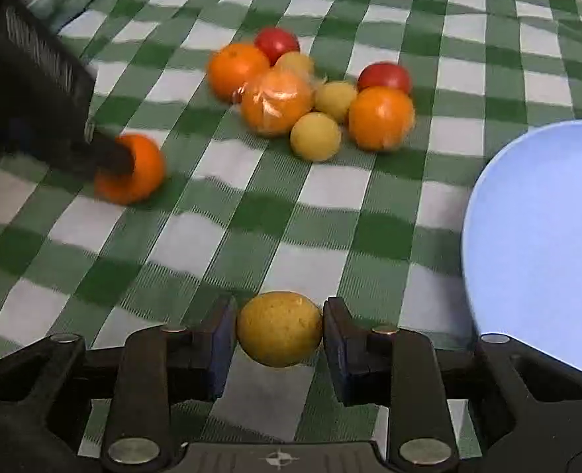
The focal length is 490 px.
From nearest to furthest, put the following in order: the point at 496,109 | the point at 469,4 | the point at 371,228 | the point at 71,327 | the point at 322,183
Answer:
the point at 71,327, the point at 371,228, the point at 322,183, the point at 496,109, the point at 469,4

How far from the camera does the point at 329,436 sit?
0.582 ft

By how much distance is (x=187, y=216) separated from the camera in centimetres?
24.8

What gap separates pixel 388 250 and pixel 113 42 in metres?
0.264

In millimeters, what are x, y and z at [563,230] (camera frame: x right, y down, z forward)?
(136, 0, 222)

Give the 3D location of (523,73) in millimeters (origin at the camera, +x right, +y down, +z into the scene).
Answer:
(163, -110, 305)

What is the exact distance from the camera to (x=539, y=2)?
1.189 feet

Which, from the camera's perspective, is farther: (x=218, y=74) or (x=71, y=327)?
(x=218, y=74)

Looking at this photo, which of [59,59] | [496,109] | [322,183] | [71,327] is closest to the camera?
[59,59]

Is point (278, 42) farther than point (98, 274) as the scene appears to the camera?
Yes

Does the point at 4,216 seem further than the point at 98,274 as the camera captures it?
Yes

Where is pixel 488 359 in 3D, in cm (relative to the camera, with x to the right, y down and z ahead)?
(3.7, 2.3, 8.6)

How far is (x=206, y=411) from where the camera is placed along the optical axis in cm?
18.6

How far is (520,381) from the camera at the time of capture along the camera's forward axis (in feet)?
0.252

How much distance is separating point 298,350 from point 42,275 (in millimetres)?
157

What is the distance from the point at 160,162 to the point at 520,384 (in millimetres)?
205

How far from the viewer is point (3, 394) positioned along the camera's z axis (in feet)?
0.232

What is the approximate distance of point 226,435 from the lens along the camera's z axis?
180 millimetres

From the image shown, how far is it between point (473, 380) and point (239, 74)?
0.241 metres

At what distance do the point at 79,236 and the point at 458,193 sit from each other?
0.199 metres

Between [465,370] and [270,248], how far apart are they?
153mm

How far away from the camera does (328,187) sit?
258 mm

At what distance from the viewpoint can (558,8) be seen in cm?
35.6
